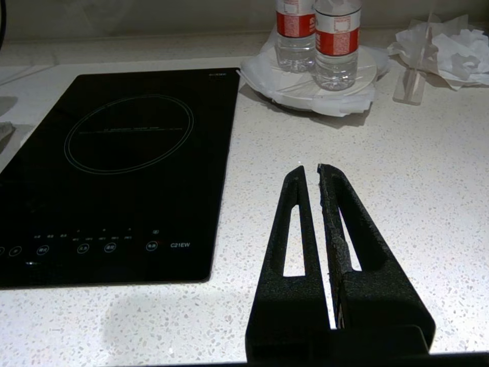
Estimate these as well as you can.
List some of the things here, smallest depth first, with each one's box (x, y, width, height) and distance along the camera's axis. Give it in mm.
- clear plastic water bottle: [315, 0, 47, 91], 437 mm
- clear plastic water bottle: [276, 0, 39, 73], 526 mm
- crumpled white tissue: [240, 27, 149, 90], 539 mm

